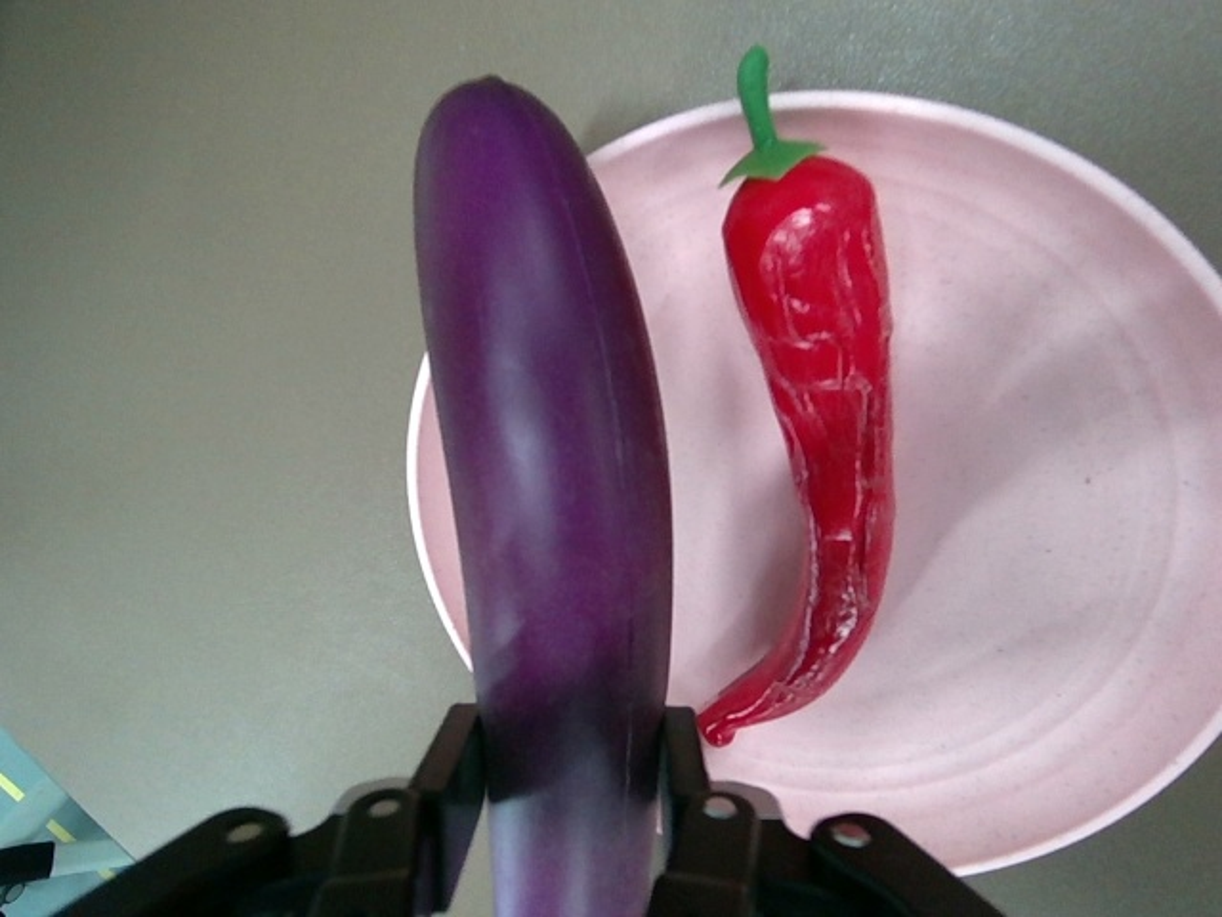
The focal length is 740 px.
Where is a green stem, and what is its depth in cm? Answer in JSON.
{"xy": [774, 153], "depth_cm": 14.7}
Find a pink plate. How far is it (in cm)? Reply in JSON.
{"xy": [1033, 686], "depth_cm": 18.3}
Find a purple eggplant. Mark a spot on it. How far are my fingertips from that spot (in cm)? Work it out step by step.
Where the fingertips would meet: pixel (570, 746), depth ~ 16.4 cm
Purple eggplant: pixel (541, 362), depth ~ 11.5 cm
Ahead = object depth - fingertip depth = 11.5 - 16.4 = -4.9 cm
Right of the fingertips ~ -0.1 cm
Down from the fingertips ~ -7.8 cm
Distance = sqrt(ahead**2 + right**2 + down**2) = sqrt((-4.9)**2 + (-0.1)**2 + (-7.8)**2) = 9.2 cm
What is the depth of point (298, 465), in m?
0.249
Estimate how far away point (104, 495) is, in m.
0.288
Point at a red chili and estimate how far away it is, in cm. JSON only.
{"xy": [799, 230], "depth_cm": 14.7}
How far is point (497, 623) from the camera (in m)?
0.129
